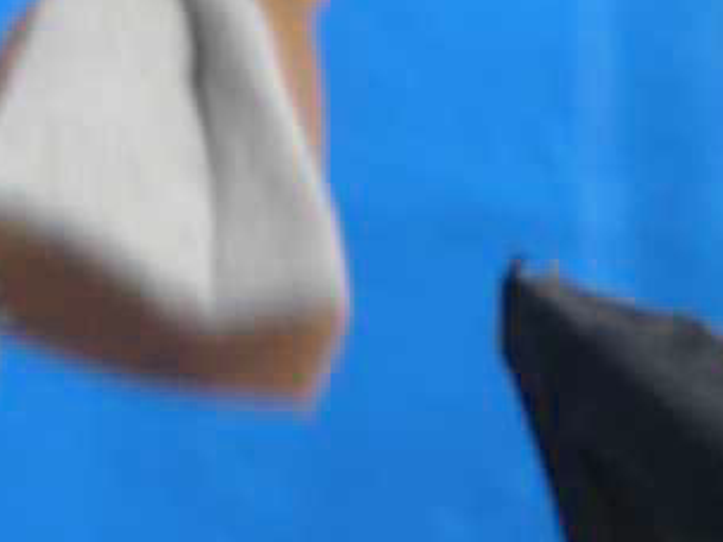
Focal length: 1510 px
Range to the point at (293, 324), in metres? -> Somewhere near 0.189 metres.
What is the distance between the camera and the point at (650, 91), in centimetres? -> That's 37.9 centimetres.
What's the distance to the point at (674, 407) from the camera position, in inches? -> Somewhere near 4.6 inches.
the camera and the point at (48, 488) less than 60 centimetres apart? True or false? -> True
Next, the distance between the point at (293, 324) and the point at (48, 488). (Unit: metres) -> ~0.151 metres
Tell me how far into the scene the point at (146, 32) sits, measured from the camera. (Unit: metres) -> 0.191 metres from the camera.
